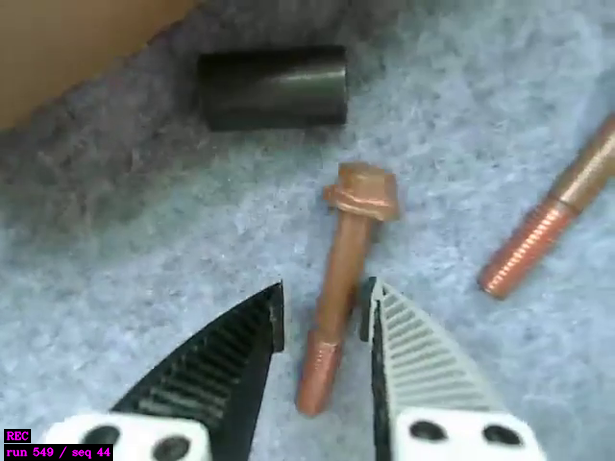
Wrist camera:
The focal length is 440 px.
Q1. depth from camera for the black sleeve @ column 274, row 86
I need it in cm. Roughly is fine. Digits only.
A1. 9

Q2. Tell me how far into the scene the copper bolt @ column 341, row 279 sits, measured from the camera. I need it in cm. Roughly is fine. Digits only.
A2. 11

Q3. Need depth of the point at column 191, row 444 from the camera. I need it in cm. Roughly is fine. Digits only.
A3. 7

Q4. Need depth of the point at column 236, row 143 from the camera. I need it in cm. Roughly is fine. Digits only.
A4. 11

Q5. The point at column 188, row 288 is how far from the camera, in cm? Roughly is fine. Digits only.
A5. 12

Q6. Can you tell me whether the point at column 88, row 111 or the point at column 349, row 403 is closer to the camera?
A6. point at column 88, row 111

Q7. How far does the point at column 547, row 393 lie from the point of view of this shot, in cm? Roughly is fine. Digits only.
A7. 13

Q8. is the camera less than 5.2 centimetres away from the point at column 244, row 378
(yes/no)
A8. No.

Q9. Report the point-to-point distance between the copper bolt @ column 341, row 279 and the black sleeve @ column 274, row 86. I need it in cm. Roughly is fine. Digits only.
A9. 5

